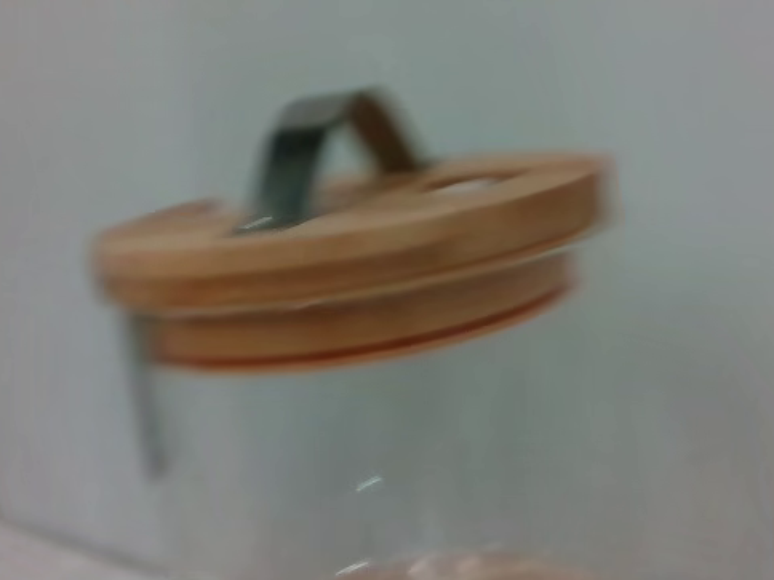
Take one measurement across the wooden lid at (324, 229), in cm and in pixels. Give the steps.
Real span ≈ 14.8 cm
Edges: (94, 258), (600, 195)
Span in pixels = √((600 − 94)² + (258 − 195)²) = 510 px
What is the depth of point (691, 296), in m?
0.411
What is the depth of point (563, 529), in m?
0.490
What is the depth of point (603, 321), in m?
0.441
